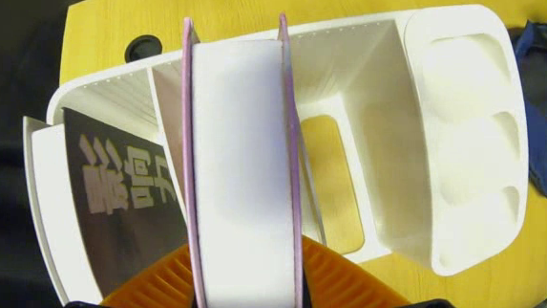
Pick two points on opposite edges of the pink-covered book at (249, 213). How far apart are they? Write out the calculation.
Real span ≈ 3.8 cm
Edges: (186, 217), (300, 211)
Span in pixels = sqrt((300 - 186)^2 + (217 - 211)^2) = 114 px
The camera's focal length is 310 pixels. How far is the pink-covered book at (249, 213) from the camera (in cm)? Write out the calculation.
Depth = focal length * real span / span in pixels = 310 * 3.8 / 114 = 10.3 cm
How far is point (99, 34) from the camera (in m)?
0.38
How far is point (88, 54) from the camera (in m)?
0.38
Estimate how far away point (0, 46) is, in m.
0.35
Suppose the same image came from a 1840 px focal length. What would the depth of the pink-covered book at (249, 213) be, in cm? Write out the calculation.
Depth = focal length * real span / span in pixels = 1840 * 3.8 / 114 = 61.3 cm
